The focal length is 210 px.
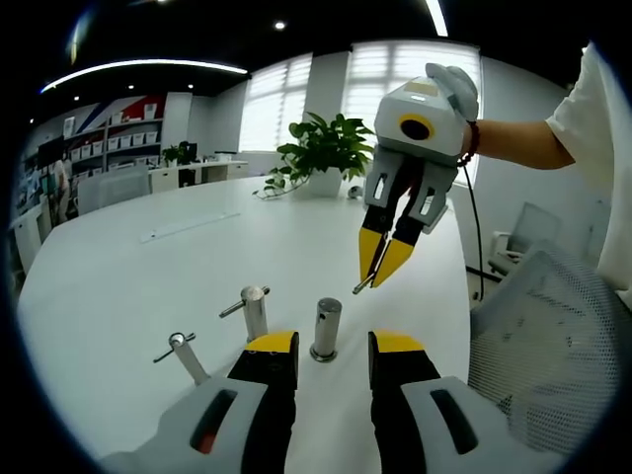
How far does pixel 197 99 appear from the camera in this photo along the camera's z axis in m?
3.500

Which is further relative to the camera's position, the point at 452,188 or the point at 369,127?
the point at 369,127

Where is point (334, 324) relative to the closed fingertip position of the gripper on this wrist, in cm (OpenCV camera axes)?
(-0.1, 0.8, 4.2)

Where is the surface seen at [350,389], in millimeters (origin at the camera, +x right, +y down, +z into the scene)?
(16, 128, 146)

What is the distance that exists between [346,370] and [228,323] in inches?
5.20

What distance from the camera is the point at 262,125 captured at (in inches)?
129.44

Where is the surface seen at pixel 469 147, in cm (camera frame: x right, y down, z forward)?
(15.4, -10.3, 17.7)

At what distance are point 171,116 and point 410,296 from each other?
5618mm

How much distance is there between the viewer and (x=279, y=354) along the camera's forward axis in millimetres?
78

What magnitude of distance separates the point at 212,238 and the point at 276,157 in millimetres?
3238

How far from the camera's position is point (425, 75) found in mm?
1693

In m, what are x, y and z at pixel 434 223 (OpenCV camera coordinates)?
(0.087, -0.014, 0.160)

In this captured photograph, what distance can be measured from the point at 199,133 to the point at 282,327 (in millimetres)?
5620

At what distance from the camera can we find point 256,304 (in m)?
0.152

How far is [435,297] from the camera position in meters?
0.282

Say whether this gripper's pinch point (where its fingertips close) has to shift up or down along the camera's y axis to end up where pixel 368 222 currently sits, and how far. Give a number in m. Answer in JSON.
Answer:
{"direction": "up", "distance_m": 0.074}

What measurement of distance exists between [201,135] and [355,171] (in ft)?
16.649

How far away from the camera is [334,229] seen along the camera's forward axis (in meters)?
0.502

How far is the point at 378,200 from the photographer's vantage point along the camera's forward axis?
0.176m

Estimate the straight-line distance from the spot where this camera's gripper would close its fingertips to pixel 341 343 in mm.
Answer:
94

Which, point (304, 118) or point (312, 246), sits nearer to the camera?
point (312, 246)

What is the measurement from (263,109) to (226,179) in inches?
62.89

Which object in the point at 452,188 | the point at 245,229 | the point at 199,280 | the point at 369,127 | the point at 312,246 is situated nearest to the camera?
the point at 199,280

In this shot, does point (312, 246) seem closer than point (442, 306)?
No

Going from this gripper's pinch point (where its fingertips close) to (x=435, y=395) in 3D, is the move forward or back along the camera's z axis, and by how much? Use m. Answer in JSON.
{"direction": "back", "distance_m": 0.066}

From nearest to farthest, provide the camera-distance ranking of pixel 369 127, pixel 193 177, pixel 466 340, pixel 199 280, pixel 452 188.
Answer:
pixel 466 340 < pixel 199 280 < pixel 452 188 < pixel 369 127 < pixel 193 177

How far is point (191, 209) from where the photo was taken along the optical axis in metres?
0.529
